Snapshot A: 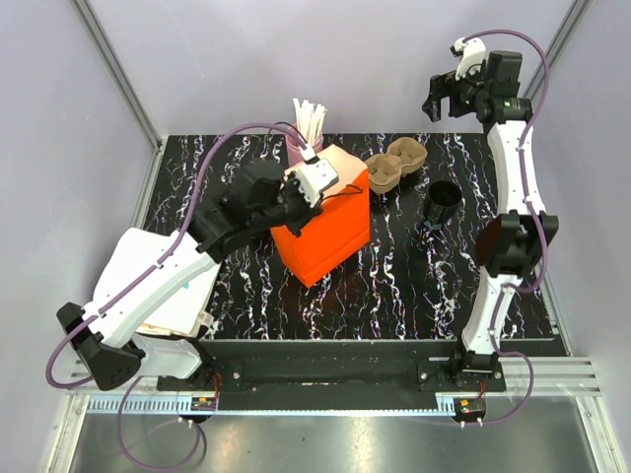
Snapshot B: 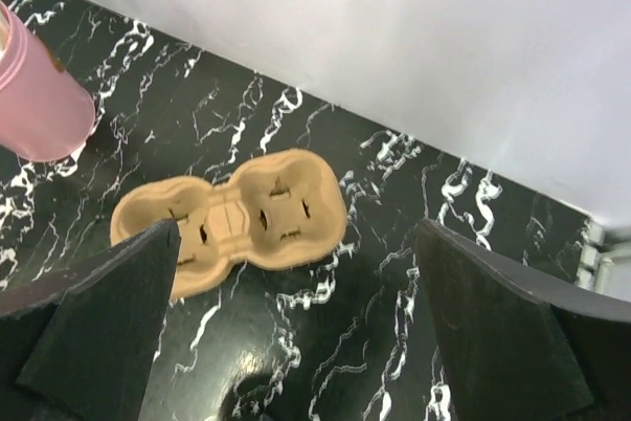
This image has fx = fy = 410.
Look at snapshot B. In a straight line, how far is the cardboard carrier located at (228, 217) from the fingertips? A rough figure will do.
around 0.24m
